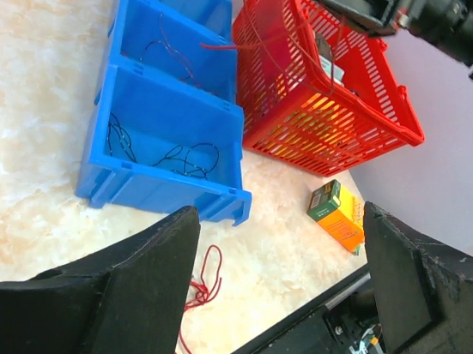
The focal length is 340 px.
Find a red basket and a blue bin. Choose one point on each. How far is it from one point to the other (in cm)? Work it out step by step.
Red basket: pixel (321, 134), depth ≈ 62.5 cm
Blue bin: pixel (163, 149), depth ≈ 52.8 cm
Difference in the image plane ≈ 26.4 cm
Depth difference = 62.5 - 52.8 = 9.7 cm
Total distance = √(difference in the image plane² + depth difference²) = √(26.4² + 9.7²) = 28.1 cm
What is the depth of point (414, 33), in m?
0.347
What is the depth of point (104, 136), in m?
0.352
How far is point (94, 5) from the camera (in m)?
0.580
